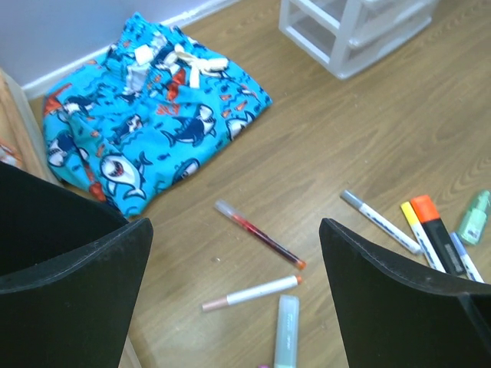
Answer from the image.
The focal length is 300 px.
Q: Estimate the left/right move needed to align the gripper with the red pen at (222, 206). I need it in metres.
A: Left 0.027 metres.
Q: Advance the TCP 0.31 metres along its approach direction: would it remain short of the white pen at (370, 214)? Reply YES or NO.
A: NO.
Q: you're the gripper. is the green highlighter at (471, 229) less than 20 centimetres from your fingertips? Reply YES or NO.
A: NO.
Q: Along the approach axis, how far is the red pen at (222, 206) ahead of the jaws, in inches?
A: Around 6.2 inches.
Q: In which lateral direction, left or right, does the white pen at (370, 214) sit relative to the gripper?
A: Right.
